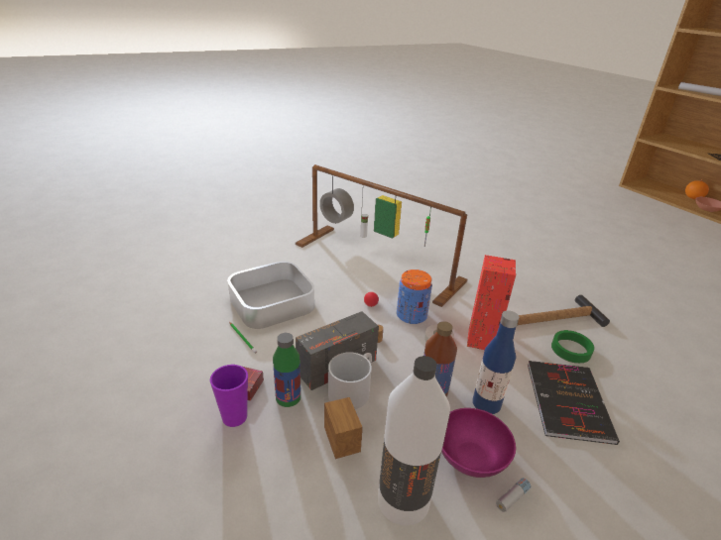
The photo places the bottle at column 287, row 372 at a depth of 35.3 in.
Along the camera's viewing axis, the block at column 342, row 427 is 32.5 in out.
From where the picture was taken, point column 132, row 377 is about 39.4 in away.
